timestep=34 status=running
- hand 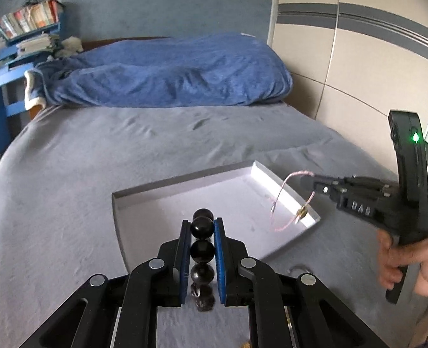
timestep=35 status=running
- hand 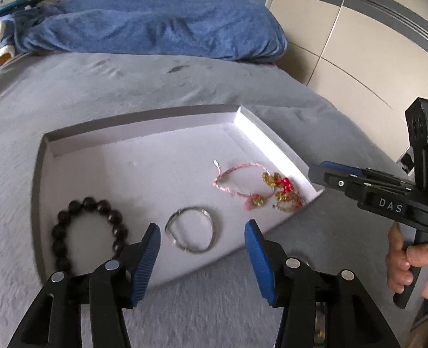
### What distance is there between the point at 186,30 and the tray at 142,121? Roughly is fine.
715 millimeters

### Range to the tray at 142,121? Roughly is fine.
230 millimeters

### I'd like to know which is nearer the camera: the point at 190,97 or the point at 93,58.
the point at 190,97

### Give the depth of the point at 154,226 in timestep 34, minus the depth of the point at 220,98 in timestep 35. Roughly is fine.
-123 millimeters

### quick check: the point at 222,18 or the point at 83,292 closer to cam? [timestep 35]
the point at 83,292

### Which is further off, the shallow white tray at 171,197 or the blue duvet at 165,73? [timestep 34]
the blue duvet

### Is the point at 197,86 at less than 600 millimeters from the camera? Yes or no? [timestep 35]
yes

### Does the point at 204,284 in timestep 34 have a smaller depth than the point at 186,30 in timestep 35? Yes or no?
yes

